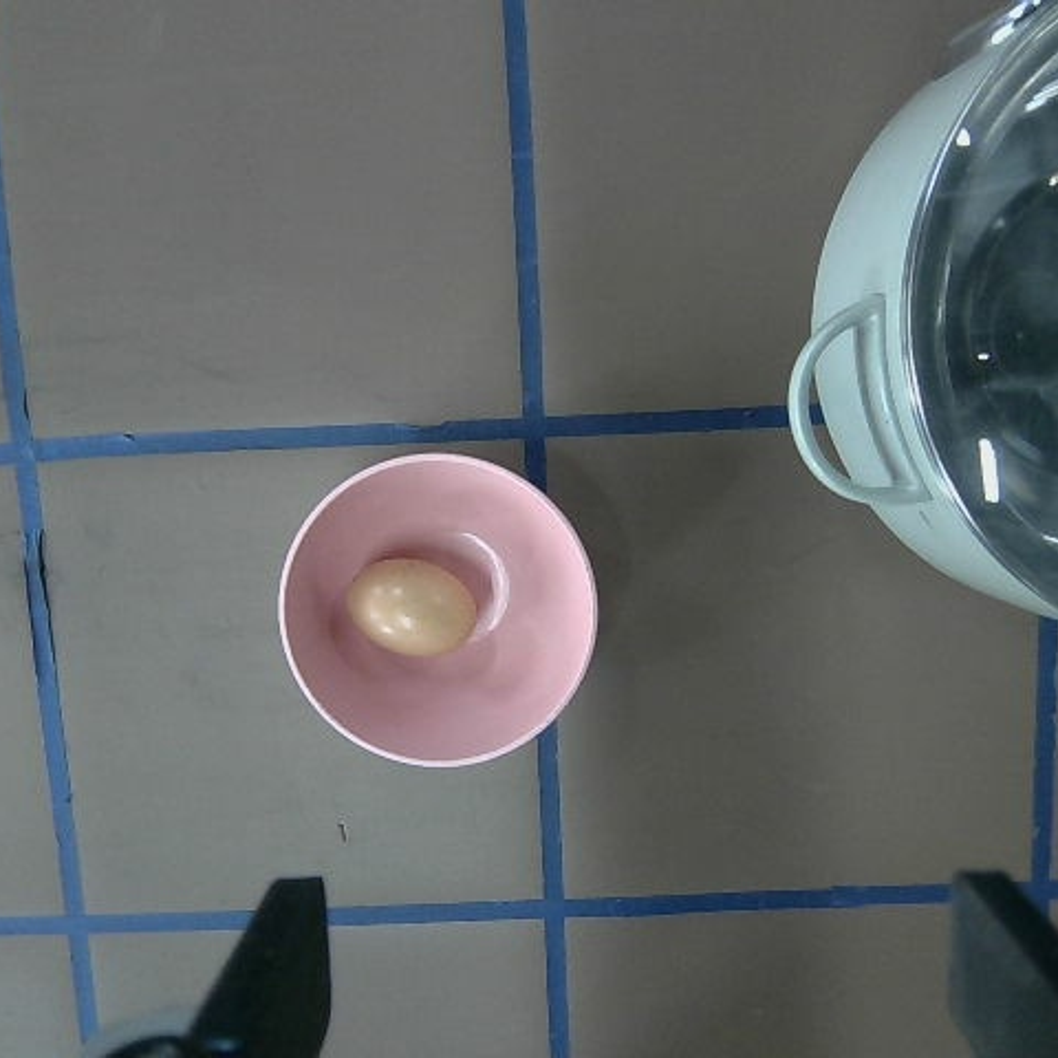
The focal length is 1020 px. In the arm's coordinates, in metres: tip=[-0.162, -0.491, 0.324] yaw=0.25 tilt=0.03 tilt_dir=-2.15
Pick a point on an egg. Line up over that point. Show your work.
Egg: at (411, 607)
Spot straight below the gripper: (597, 588)
Error right in the image ≈ -0.081 m
Error up in the image ≈ -0.011 m
Image right, in the arm's axes = (cos(yaw), sin(yaw)) = (cos(0.25), sin(0.25)) = (0.969, 0.247)
Image up, in the arm's axes = (-sin(yaw), cos(yaw)) = (-0.247, 0.969)
Move = error right × image right + error up × image up = -0.081 × (0.969, 0.247) + (-0.011) × (-0.247, 0.969) = (-0.076, -0.031) m
Goal = tip + move = (-0.162, -0.491) + (-0.076, -0.031) = (-0.238, -0.522) m
Length of the move = √((-0.076)² + (-0.031)²) = 0.082 m
Lined up before the move (within 0.02 m)? 0.082 ≥ 0.02, so no
